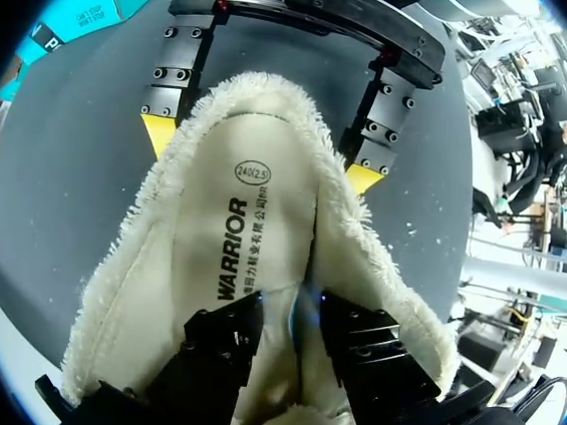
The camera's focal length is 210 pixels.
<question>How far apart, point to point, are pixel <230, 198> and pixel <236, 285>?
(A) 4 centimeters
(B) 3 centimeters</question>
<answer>A</answer>
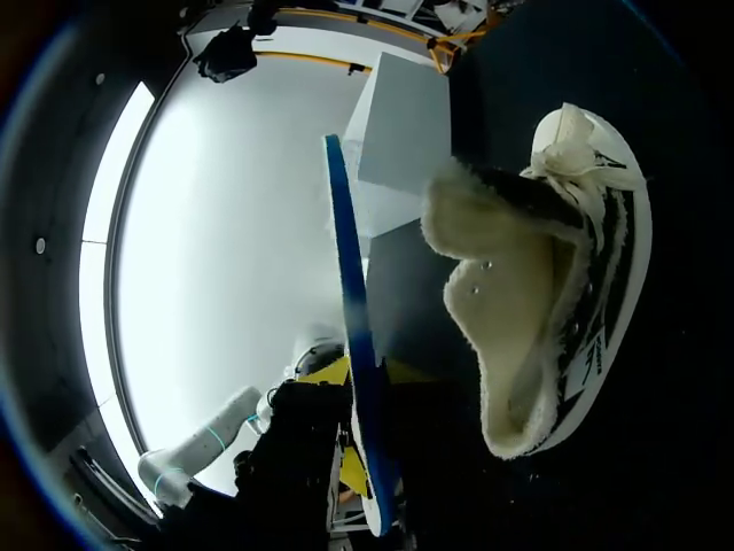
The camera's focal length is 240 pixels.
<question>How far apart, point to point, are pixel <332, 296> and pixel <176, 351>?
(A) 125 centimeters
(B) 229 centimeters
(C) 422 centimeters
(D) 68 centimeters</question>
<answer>A</answer>
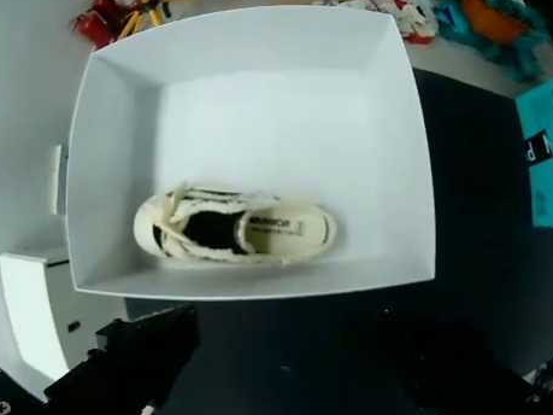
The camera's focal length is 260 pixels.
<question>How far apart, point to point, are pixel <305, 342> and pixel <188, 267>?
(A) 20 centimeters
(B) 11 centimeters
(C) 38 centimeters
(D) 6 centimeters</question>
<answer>A</answer>
